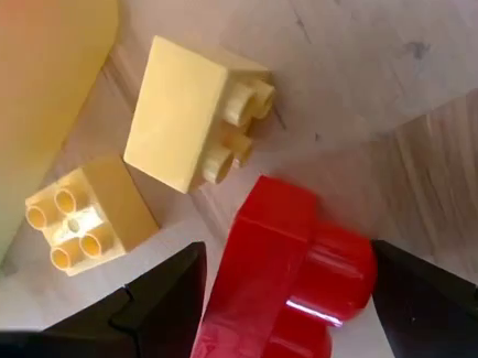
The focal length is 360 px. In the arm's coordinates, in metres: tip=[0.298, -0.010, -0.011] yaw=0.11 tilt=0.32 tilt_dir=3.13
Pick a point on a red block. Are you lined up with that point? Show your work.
Red block: pixel (296, 273)
Spot straight below the gripper: (290, 254)
Gap right in the picture ≈ 0.007 m
Gap up in the picture ≈ 0.005 m (as if seen from straight overhead; perspective puts the point's pixel below the landing spot)
Picture right, in the arm's axes = (cos(yaw), sin(yaw)) = (cos(0.11), sin(0.11)) = (0.994, 0.110)
Picture up, in the arm's axes = (-sin(yaw), cos(yaw)) = (-0.110, 0.994)
Move = gap right · picture right + gap up · picture up = 0.007 · (0.994, 0.110) + 0.005 · (-0.110, 0.994) = (0.006, 0.006) m
Target = tip + move = (0.298, -0.010) + (0.006, 0.006) = (0.304, -0.004) m
Length of the move = √(0.006² + 0.006²) = 0.008 m
Lined up (within 0.02 m)? 0.008 < 0.02, so yes
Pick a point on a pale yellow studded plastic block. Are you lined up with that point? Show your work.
Pale yellow studded plastic block: pixel (89, 213)
Spot straight below the gripper: (290, 254)
Gap right in the picture ≈ -0.063 m
Gap up in the picture ≈ 0.010 m
Picture right, in the arm's axes = (cos(yaw), sin(yaw)) = (cos(0.11), sin(0.11)) = (0.994, 0.110)
Picture up, in the arm's axes = (-sin(yaw), cos(yaw)) = (-0.110, 0.994)
Move = gap right · picture right + gap up · picture up = -0.063 · (0.994, 0.110) + 0.010 · (-0.110, 0.994) = (-0.064, 0.003) m
Target = tip + move = (0.298, -0.010) + (-0.064, 0.003) = (0.234, -0.007) m
Length of the move = √((-0.064)² + 0.003²) = 0.064 m
Lined up (within 0.02 m)? 0.064 ≥ 0.02, so no
